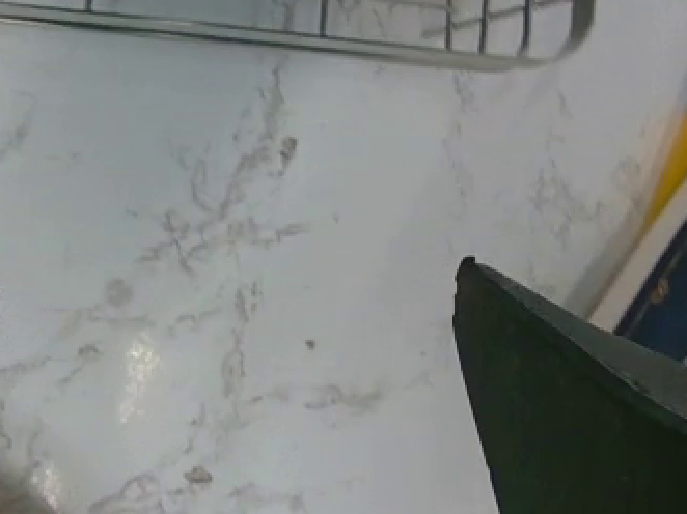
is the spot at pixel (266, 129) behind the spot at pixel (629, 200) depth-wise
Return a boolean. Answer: false
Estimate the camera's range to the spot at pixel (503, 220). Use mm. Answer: 432
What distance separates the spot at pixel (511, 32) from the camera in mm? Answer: 425
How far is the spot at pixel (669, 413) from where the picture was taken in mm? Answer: 88
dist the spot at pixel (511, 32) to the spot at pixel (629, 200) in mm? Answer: 111
